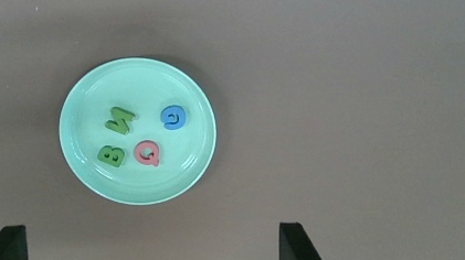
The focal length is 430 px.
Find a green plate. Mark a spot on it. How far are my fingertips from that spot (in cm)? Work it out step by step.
Where the fingertips would meet: at (153, 231), depth ≈ 16.4 cm
Green plate: at (138, 121), depth ≈ 55.7 cm
Forward = object depth − fingertip depth = 55.7 − 16.4 = 39.3 cm
Right of the fingertips ≈ -4.5 cm
Down from the fingertips ≈ -0.1 cm
Total distance = √(forward² + right² + down²) = √(39.3² + (-4.5)² + (-0.1)²) = 39.6 cm
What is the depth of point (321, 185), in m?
0.580
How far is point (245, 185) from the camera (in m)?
0.582
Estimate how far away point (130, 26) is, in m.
0.533
